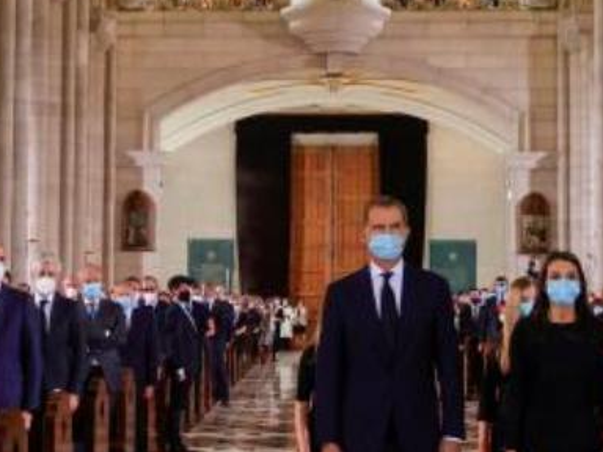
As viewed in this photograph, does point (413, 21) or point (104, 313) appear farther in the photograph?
point (413, 21)

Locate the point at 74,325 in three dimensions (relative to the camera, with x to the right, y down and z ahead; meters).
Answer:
(-1.60, 0.70, 12.98)

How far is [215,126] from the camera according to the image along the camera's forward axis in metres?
46.4

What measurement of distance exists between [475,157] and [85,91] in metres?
17.0

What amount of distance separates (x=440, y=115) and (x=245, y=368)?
9965mm

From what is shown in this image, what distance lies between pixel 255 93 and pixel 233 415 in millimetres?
17561

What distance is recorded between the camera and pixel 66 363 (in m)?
12.8

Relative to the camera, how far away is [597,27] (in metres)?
32.1

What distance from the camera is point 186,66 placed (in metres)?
39.4

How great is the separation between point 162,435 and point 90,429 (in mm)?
5991

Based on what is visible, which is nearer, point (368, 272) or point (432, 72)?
point (368, 272)

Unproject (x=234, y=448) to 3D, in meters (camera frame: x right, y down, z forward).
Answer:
(-0.72, 2.38, 19.95)

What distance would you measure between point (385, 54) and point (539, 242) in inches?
205

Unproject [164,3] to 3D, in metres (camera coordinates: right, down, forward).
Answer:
(-2.97, -4.81, 39.64)

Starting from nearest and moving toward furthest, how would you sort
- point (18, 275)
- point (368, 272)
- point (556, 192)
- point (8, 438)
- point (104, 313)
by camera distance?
point (368, 272) < point (8, 438) < point (104, 313) < point (18, 275) < point (556, 192)

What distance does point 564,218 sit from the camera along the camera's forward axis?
37771 millimetres

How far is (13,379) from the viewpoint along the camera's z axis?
1121 cm

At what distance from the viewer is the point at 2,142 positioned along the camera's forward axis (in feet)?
84.3

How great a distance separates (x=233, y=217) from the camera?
50012 millimetres

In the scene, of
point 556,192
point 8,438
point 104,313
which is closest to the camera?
point 8,438

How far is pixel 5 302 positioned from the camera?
11.2 meters

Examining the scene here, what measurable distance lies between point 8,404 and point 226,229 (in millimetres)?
38619

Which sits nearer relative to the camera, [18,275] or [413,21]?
[18,275]
